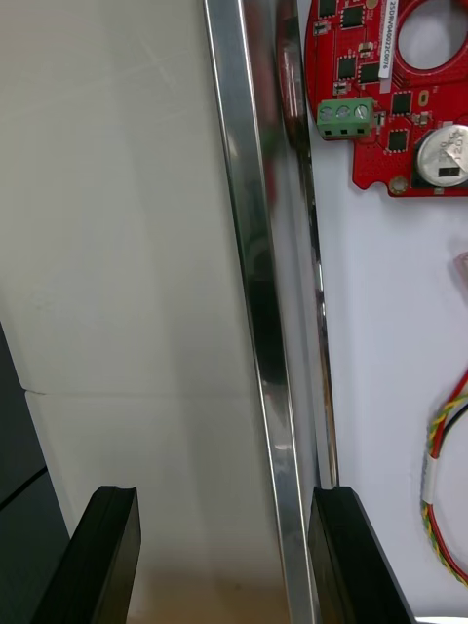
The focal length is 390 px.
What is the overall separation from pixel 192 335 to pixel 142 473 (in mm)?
86

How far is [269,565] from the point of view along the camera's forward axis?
20.1cm

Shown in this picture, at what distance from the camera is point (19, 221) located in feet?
0.555

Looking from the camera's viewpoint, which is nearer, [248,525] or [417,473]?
[417,473]

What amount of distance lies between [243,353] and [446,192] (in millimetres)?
95

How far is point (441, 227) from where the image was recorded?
0.131m

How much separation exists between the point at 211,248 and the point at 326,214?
0.046 metres

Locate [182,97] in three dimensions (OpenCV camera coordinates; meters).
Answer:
(-0.016, -0.078, 0.138)

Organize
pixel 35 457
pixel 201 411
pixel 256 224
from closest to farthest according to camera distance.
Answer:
pixel 256 224
pixel 201 411
pixel 35 457

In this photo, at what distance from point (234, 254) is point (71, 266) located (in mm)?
74

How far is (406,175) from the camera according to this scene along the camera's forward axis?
0.404 ft

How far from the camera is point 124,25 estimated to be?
0.443 feet

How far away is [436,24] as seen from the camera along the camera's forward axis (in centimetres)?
11.3

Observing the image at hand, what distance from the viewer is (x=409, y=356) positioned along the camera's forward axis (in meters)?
0.147

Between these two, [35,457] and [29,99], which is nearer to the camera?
[29,99]

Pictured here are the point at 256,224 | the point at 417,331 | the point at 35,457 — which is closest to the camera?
the point at 256,224

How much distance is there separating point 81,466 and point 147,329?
0.096 m

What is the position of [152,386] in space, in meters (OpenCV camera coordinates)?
(-0.034, 0.035, 0.182)

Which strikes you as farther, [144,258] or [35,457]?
[35,457]

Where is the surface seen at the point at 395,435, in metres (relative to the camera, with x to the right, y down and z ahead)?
(0.070, 0.051, 0.159)

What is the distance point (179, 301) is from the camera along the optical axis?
0.540ft

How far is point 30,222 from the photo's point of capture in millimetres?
168

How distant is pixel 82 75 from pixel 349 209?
0.111m
